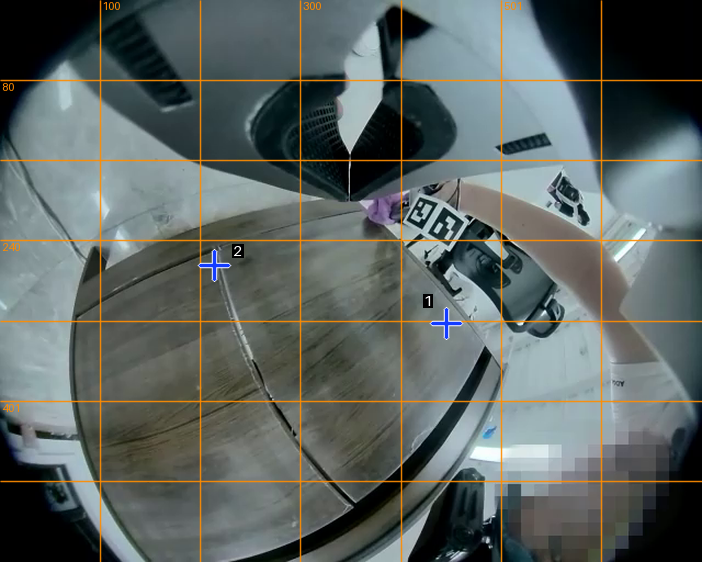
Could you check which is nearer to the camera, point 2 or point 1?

Point 2.

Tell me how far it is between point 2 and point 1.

445 millimeters.

